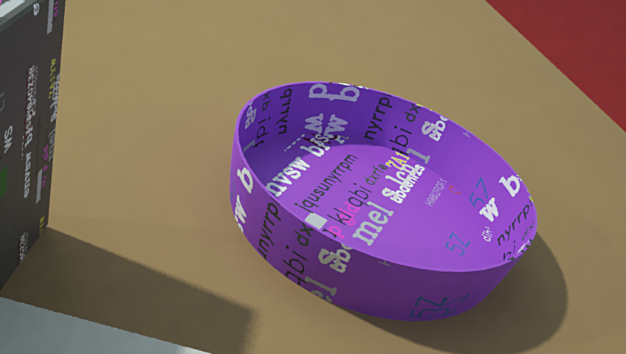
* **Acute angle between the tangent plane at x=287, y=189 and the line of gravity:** 90°
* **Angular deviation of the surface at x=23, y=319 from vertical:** 90°
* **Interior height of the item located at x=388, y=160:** 2.5 cm
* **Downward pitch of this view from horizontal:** 33°
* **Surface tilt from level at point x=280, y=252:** 81°
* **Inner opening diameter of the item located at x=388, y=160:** 12.0 cm
